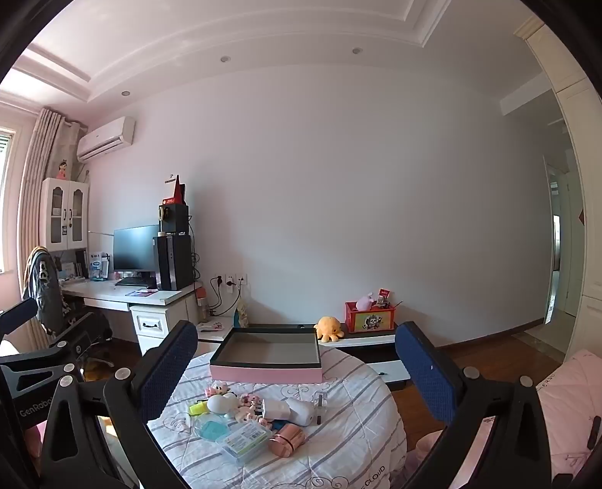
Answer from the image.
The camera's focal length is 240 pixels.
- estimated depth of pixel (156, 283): 139 cm
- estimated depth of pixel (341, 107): 170 cm
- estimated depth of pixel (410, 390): 129 cm
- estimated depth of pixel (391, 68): 167 cm
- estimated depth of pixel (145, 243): 156 cm
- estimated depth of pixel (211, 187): 171 cm
